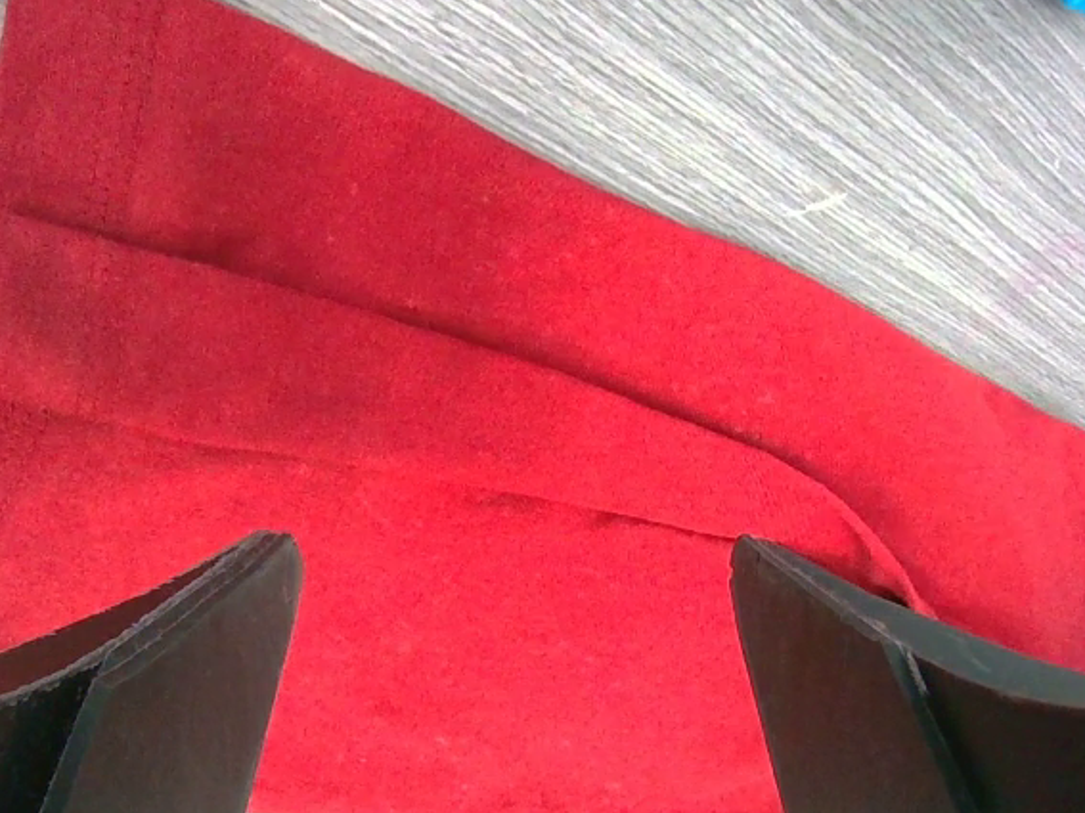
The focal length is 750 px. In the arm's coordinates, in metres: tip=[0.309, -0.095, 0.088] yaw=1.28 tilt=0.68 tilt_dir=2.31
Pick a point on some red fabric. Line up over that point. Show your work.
Red fabric: at (253, 291)
Spot straight below the gripper: (426, 460)
Gap right in the image: about -0.040 m
Gap up in the image: about 0.046 m
Image right, in the arm's axes = (cos(yaw), sin(yaw)) = (cos(1.28), sin(1.28)) = (0.287, 0.958)
Image up, in the arm's axes = (-sin(yaw), cos(yaw)) = (-0.958, 0.287)
Move = gap right * image right + gap up * image up = -0.040 * (0.287, 0.958) + 0.046 * (-0.958, 0.287) = (-0.056, -0.025) m
Goal = tip + move = (0.309, -0.095) + (-0.056, -0.025) = (0.253, -0.120) m
Length of the move = sqrt((-0.056)^2 + (-0.025)^2) = 0.061 m
Lined up before the move (within 0.02 m)? 0.061 >= 0.02, so no
